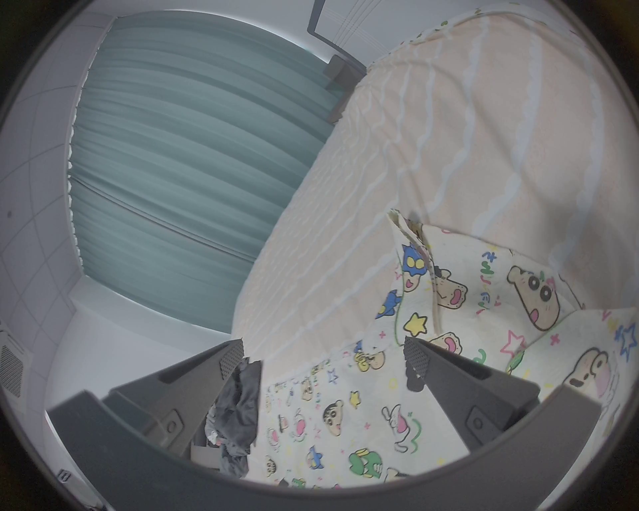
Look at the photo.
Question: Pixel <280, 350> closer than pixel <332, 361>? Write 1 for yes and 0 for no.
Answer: 0

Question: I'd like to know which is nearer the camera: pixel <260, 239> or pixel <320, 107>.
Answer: pixel <320, 107>

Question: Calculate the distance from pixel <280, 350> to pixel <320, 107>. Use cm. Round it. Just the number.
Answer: 149

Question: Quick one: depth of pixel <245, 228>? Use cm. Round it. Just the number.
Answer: 146

